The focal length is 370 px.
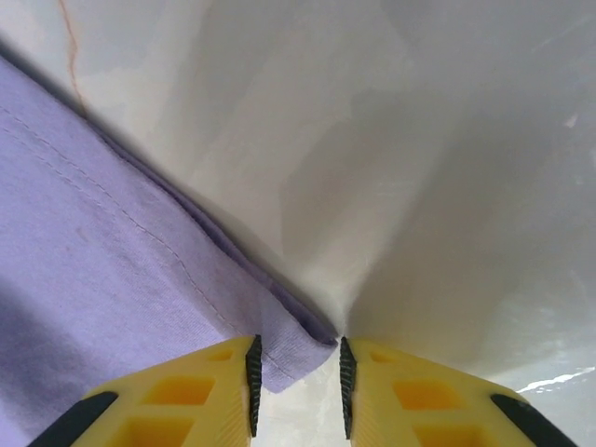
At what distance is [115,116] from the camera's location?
0.277ft

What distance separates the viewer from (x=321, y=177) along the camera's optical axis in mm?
72

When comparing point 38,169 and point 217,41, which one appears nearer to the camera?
point 217,41

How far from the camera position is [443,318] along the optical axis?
3.07 inches

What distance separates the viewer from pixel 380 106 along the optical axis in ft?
0.20

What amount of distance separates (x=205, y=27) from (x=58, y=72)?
0.140 feet

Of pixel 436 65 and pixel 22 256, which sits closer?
pixel 436 65

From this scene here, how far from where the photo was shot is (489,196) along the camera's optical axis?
2.45 inches

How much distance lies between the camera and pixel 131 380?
68 mm

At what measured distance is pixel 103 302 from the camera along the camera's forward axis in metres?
0.13

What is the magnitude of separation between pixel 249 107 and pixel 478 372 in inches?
3.01

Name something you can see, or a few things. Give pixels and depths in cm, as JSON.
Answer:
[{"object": "table", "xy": [418, 186], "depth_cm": 6.6}, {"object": "purple tee", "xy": [112, 278], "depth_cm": 11.8}]

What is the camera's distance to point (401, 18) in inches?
2.14

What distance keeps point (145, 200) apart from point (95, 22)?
0.04 meters

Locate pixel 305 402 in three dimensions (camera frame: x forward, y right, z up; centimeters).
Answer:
(11.2, 0.3, -5.5)

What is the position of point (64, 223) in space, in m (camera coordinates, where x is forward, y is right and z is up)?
(0.115, -0.073, 0.000)

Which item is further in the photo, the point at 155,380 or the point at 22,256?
the point at 22,256
